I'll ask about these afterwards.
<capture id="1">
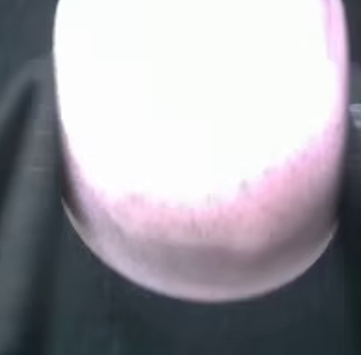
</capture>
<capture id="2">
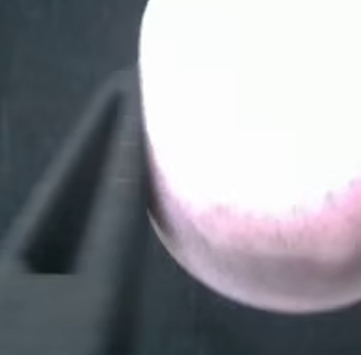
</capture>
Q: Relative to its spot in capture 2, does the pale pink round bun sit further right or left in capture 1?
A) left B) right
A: A) left
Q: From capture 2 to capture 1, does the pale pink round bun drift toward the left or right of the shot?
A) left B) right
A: A) left
